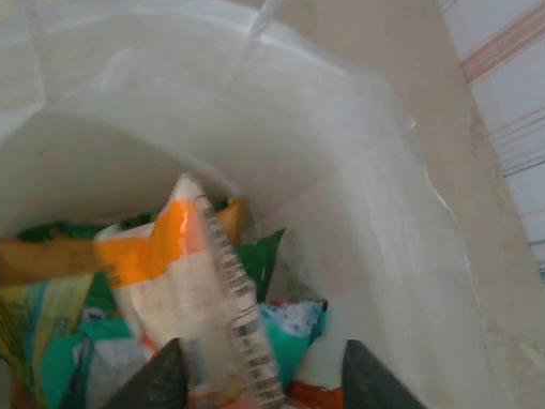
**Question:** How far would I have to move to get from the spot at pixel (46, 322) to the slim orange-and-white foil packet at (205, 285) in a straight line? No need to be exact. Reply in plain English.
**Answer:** The actual distance between the spot at pixel (46, 322) and the slim orange-and-white foil packet at (205, 285) is close to 16 cm.

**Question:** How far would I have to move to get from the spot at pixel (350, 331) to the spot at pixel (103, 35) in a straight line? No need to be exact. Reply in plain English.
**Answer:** The actual distance between the spot at pixel (350, 331) and the spot at pixel (103, 35) is close to 18 cm.

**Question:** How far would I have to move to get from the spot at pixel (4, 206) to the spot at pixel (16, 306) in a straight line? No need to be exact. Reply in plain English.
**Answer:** The actual distance between the spot at pixel (4, 206) and the spot at pixel (16, 306) is close to 5 cm.

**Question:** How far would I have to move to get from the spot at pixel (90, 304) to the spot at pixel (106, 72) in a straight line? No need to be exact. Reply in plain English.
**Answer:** The actual distance between the spot at pixel (90, 304) and the spot at pixel (106, 72) is close to 12 cm.

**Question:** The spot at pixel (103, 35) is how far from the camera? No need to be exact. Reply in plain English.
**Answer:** The z-distance from the camera to the spot at pixel (103, 35) is 14 cm.

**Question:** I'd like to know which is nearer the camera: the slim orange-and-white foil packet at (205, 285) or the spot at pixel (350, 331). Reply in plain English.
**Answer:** The slim orange-and-white foil packet at (205, 285) and the spot at pixel (350, 331) differ in depth, and the closer of them is the slim orange-and-white foil packet at (205, 285).

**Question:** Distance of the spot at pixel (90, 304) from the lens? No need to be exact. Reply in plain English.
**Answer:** The camera sees the spot at pixel (90, 304) at a depth of 21 cm.

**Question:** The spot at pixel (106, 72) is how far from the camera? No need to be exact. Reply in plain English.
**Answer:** Measured from the camera, the spot at pixel (106, 72) is 16 cm away.

